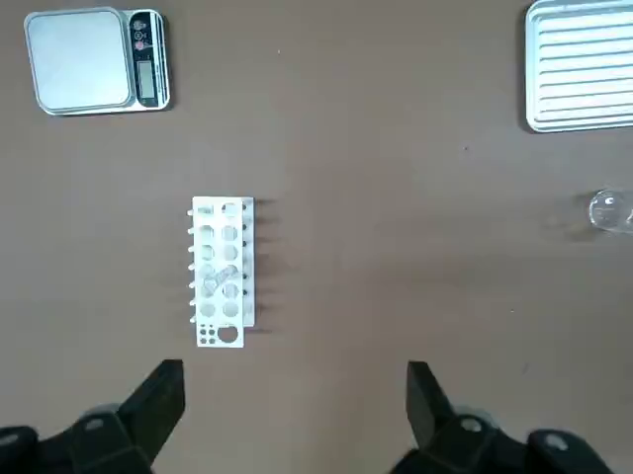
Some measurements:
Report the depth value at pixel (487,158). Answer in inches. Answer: Pixel (487,158) sits about 24.6 in away.
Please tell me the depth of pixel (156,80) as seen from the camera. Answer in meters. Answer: I'd estimate 0.594 m.
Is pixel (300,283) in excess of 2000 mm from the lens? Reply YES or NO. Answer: NO
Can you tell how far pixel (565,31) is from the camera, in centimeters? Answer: 59.5 cm from the camera.
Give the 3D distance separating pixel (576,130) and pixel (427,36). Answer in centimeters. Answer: Straight line: 28.6 cm.
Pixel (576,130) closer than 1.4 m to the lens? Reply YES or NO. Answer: YES
